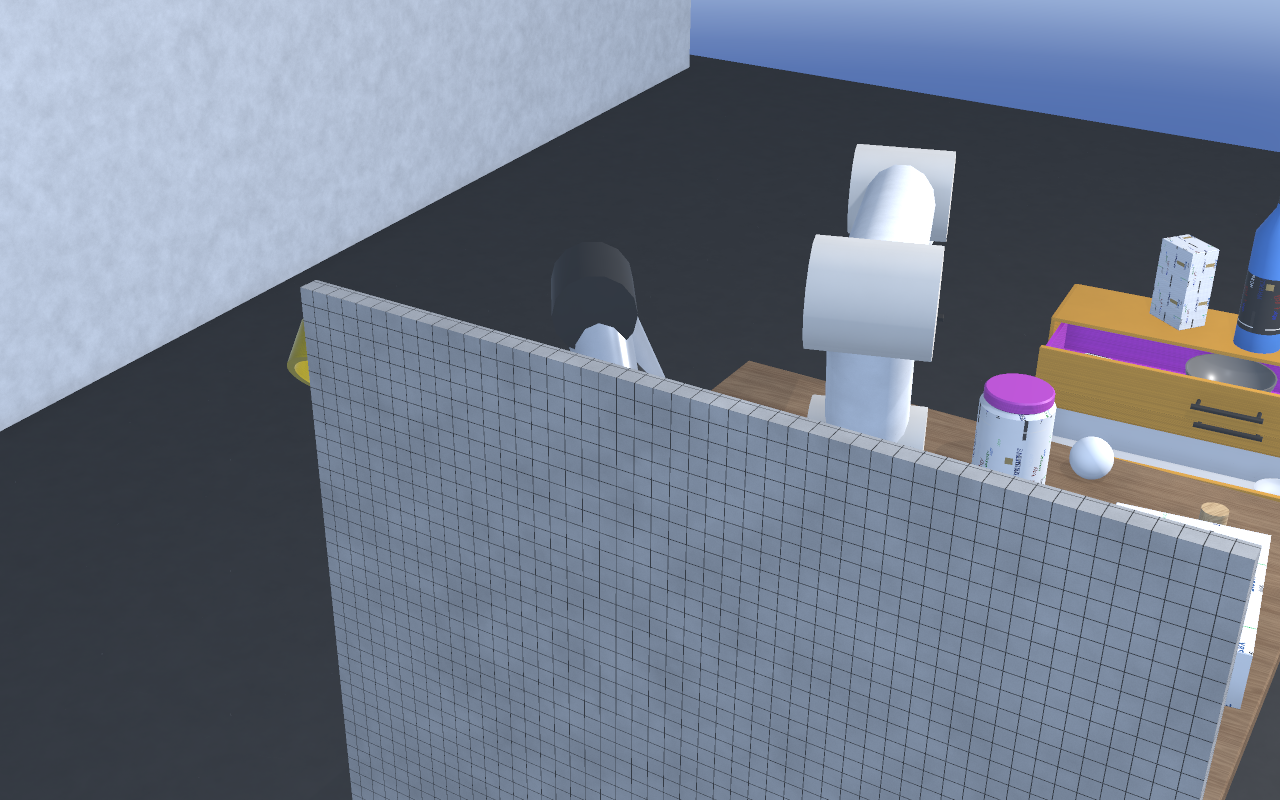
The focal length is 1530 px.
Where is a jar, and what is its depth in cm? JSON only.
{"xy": [1015, 426], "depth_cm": 177.1}
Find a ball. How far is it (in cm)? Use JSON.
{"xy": [1091, 458], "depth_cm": 183.4}
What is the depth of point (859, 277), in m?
1.374
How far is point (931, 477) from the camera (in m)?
1.059
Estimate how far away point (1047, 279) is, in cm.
458.3
